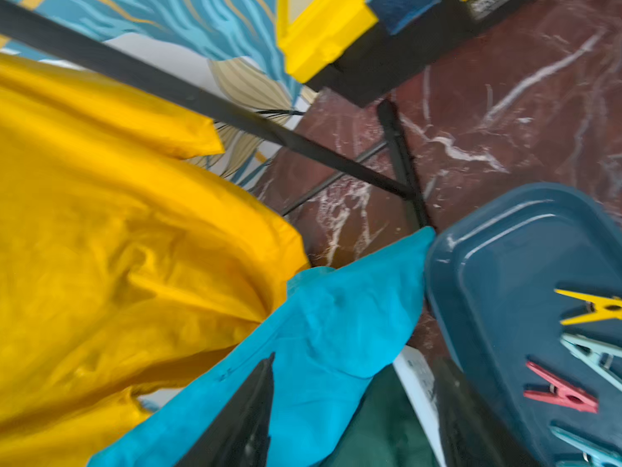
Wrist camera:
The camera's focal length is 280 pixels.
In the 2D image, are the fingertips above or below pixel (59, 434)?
above

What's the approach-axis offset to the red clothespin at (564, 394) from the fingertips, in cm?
approximately 9.8 cm

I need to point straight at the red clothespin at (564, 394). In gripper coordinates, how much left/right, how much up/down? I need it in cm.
19.1 cm to the right, then 16.4 cm down

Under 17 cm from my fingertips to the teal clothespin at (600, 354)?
nope

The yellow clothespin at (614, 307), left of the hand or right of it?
right

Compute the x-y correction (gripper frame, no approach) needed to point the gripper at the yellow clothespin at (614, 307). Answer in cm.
22.7 cm to the right, then 9.1 cm down

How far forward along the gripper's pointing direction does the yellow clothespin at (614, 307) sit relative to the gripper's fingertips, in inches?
approximately 4.9 in

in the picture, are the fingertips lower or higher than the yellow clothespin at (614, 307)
lower

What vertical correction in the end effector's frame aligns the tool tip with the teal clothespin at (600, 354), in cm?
12.4 cm down

